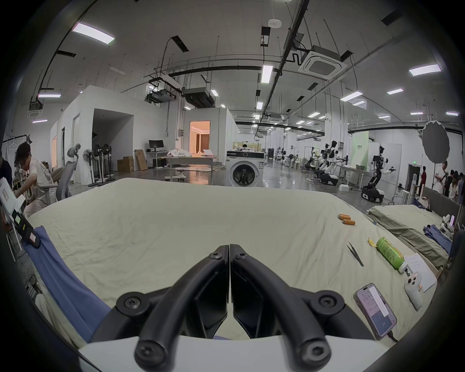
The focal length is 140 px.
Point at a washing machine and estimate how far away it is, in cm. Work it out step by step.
Position in the image: (244, 166)
Edge pixels: (225, 167), (263, 170)
Span in pixels = sqrt((263 - 225)**2 + (170 - 167)**2) = 38 px
Real span ~ 57.9 cm
Distance = focal length * real span / span in pixels = 140 * 57.9 / 38 = 213.3 cm
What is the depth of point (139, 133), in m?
4.657
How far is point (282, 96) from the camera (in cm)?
753.8
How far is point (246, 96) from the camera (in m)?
7.934
